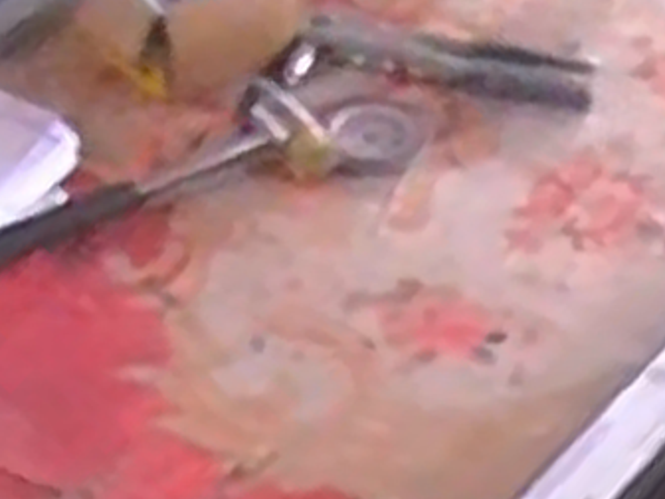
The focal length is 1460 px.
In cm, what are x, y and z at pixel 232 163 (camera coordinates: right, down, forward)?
(-7.5, -6.4, 109.7)

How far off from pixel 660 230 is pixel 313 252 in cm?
24.7

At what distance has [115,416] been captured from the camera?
3.038ft

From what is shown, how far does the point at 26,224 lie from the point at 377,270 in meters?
0.252

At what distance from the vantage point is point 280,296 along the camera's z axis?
1.015 m

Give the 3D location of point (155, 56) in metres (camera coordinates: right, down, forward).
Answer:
(-0.134, -0.146, 1.111)

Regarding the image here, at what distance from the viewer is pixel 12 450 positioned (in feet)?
2.946

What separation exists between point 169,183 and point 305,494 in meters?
0.296

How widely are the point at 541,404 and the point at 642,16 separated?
424 mm

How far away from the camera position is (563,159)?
3.649 feet

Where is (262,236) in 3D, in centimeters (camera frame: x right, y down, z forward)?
(-5.1, -0.9, 106.0)

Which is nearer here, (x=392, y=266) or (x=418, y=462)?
(x=418, y=462)

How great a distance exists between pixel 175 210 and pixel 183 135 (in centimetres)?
6.4

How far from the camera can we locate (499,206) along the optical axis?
107.8 cm

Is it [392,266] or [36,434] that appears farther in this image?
[392,266]

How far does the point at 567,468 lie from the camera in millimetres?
836

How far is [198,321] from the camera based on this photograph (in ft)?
3.270

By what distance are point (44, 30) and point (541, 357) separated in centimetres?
45.9

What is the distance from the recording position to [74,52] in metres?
1.111

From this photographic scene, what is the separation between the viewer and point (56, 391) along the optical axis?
936mm
